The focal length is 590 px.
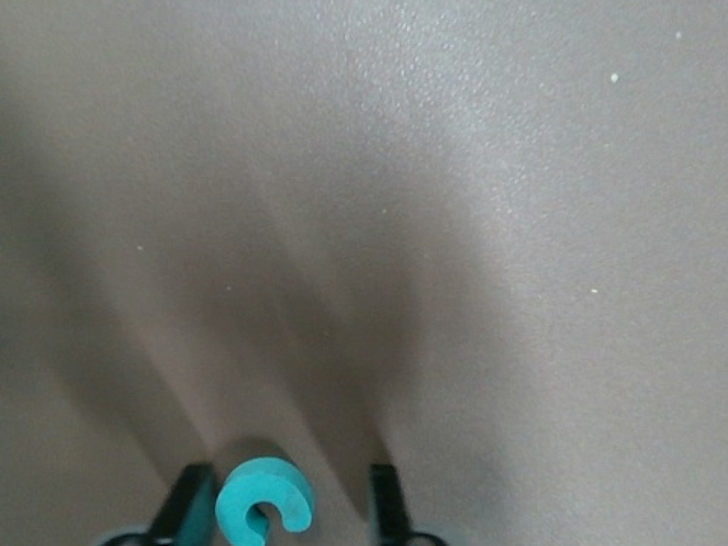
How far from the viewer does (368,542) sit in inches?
6.23

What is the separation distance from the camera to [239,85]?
13.6 centimetres

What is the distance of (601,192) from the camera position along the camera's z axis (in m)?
0.142

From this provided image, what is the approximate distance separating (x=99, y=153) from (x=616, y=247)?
0.417 feet

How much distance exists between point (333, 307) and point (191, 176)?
47 millimetres

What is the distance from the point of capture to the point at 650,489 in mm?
157

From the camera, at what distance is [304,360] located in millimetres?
148

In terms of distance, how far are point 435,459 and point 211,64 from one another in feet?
0.371

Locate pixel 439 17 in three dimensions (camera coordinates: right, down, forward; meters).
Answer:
(0.017, -0.058, 0.134)

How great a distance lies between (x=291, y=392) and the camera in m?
0.150

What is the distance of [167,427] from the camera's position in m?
0.151

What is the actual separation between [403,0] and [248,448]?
116 mm

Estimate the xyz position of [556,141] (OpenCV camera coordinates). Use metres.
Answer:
(0.045, -0.031, 0.140)

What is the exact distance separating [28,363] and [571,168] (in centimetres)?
14.5

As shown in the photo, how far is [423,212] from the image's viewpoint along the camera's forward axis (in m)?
0.142

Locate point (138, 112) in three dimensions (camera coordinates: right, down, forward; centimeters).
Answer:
(-5.4, -3.8, 13.7)

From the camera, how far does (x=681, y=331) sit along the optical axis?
0.488ft

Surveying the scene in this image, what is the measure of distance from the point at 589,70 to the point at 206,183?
0.304 feet
